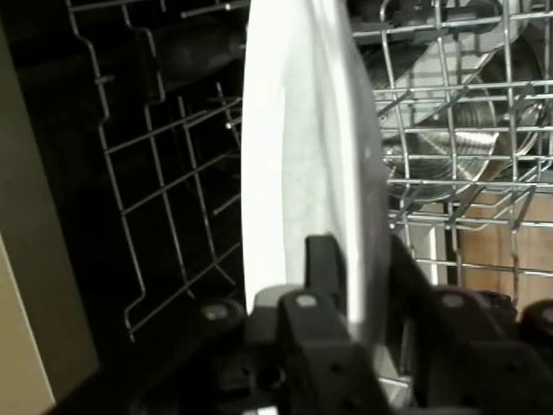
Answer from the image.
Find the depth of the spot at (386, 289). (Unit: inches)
That's 6.0in.
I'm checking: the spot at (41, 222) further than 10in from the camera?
Yes
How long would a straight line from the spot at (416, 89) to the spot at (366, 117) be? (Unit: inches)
~14.5in
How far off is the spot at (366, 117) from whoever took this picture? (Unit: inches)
5.8in from the camera.
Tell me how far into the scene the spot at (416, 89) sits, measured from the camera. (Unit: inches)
I'd estimate 19.6in.
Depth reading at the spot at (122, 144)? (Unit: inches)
20.7in, roughly.
